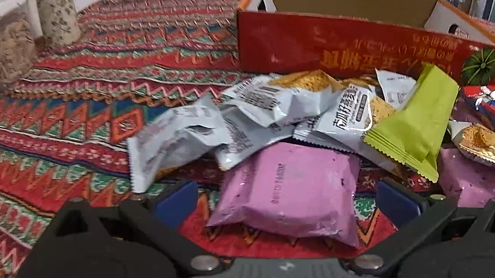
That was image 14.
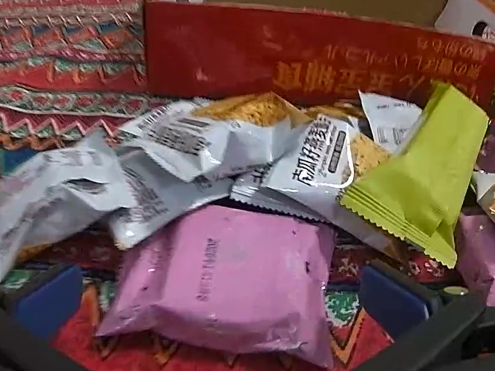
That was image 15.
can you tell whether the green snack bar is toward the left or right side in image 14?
right
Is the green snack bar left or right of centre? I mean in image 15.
right
